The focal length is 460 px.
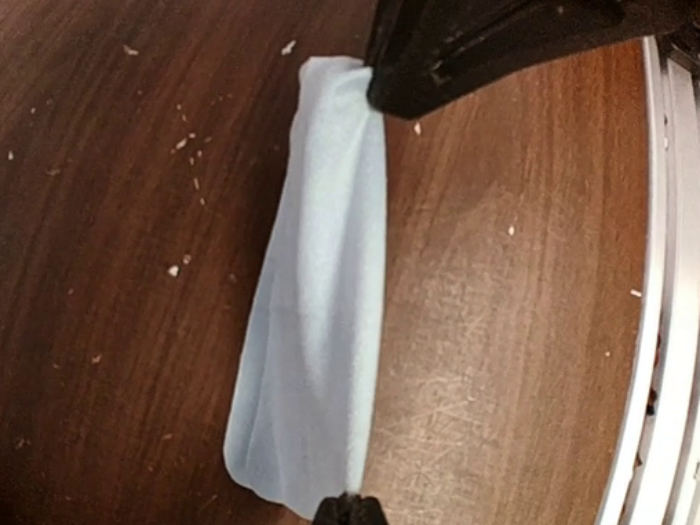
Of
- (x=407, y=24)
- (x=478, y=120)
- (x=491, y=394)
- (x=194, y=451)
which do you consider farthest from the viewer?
(x=478, y=120)

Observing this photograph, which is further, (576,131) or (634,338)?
(576,131)

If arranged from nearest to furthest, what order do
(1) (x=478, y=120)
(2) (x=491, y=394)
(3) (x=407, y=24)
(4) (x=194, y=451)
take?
(3) (x=407, y=24), (4) (x=194, y=451), (2) (x=491, y=394), (1) (x=478, y=120)

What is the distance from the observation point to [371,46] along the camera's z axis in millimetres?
104

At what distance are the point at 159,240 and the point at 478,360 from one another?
121 millimetres

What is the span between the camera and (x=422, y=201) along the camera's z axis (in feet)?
0.565

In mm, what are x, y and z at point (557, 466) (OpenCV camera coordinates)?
(80, 78, 155)

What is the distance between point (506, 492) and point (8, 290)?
0.198 meters

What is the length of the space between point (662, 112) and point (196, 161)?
0.795ft

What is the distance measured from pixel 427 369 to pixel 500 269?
0.048 m

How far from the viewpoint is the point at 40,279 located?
14.2 cm

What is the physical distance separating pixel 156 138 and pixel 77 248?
0.051 m

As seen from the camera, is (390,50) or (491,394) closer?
(390,50)

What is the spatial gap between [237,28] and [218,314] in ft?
0.405

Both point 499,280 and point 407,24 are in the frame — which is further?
point 499,280

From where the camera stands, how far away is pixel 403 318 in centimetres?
16.0

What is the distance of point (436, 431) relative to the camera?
0.152 m

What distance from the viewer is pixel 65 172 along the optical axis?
153 mm

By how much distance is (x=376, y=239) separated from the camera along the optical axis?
0.103 meters

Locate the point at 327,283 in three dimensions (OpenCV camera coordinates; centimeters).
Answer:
(-0.5, 0.5, 10.6)

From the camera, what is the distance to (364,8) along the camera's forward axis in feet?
0.636

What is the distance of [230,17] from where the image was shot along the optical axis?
0.597 feet

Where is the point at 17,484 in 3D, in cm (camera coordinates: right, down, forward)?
(-11.8, 7.8, 12.2)
